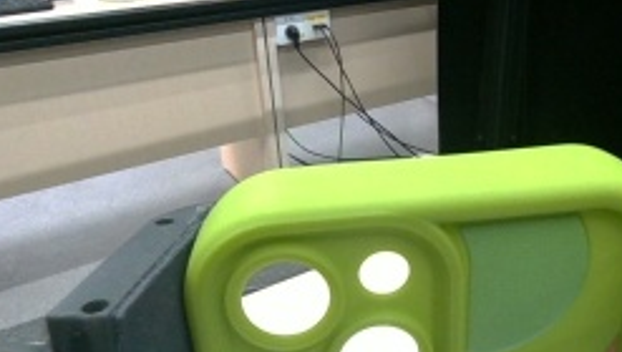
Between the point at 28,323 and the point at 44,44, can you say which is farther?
the point at 28,323

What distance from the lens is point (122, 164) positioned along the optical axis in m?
1.575

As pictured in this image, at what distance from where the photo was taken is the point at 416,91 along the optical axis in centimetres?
187.6

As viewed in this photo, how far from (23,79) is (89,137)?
0.200 meters

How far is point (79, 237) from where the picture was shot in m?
1.949

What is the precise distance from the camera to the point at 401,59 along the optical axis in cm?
179.8

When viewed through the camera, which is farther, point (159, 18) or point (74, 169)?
point (74, 169)

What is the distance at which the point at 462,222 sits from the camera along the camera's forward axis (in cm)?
8.1

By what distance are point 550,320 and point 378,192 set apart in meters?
0.036

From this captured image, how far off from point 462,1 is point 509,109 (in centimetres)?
31.4

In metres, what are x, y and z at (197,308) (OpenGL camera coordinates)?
(-0.017, -0.020, -0.084)

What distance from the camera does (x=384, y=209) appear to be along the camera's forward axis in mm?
79

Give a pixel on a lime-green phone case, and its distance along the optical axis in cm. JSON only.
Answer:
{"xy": [441, 310], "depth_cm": 8.3}

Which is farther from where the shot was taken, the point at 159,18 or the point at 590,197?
the point at 159,18

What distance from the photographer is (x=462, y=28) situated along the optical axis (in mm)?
1326

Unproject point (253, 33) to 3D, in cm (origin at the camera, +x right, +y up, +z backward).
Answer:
(-15.5, 39.8, -158.4)

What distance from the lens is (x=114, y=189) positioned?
88.59 inches

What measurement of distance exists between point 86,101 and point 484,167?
1522mm
